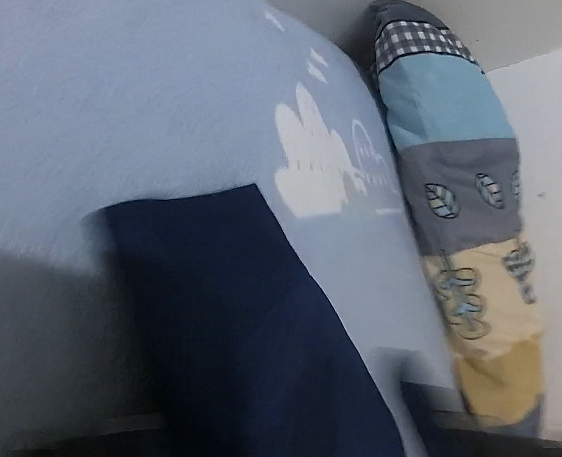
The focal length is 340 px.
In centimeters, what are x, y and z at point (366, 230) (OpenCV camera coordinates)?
(6.9, 0.1, 27.3)

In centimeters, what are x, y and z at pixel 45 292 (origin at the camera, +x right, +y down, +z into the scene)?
(-6.7, 1.6, 7.8)

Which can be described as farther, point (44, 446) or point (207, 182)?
point (207, 182)

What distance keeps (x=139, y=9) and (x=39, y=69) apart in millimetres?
77

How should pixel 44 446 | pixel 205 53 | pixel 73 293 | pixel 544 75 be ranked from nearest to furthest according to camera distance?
pixel 44 446, pixel 73 293, pixel 205 53, pixel 544 75

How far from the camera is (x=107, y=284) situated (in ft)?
0.313

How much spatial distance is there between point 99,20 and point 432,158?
355 mm

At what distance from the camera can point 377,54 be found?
1.337ft

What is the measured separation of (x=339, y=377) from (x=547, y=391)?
1.028m

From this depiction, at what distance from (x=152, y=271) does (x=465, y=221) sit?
0.354 meters

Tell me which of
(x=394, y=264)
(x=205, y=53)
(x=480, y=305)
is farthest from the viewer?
(x=480, y=305)

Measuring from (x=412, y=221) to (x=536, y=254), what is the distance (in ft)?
1.981

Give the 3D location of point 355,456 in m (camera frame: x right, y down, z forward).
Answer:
(0.029, 0.091, 0.113)

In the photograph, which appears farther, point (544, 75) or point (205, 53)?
point (544, 75)

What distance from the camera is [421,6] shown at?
0.399m

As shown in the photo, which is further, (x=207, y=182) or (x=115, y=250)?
(x=207, y=182)

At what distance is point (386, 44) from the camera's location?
38.4cm

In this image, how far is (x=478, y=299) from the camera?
0.352 meters

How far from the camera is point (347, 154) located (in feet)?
0.965

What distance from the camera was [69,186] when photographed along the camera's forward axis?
0.095m

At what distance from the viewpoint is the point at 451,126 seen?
14.03 inches

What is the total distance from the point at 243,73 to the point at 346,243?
13.4 cm

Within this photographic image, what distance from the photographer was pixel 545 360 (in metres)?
0.702
